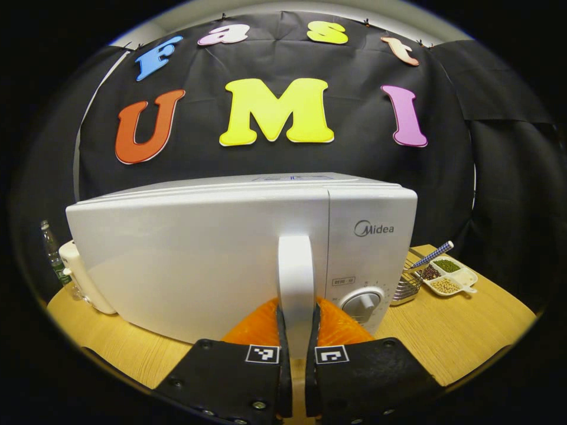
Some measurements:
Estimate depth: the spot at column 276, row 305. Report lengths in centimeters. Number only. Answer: 10.9
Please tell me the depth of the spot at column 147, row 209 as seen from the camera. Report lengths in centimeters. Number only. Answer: 11.1
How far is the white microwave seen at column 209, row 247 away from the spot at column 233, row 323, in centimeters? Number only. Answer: 8.5
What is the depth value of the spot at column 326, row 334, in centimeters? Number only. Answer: 7.9
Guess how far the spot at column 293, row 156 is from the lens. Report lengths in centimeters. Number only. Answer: 52.8
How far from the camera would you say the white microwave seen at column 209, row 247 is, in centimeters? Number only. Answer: 11.6
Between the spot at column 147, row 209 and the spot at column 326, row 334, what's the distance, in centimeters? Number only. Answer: 14.6
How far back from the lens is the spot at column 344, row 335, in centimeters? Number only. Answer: 7.6
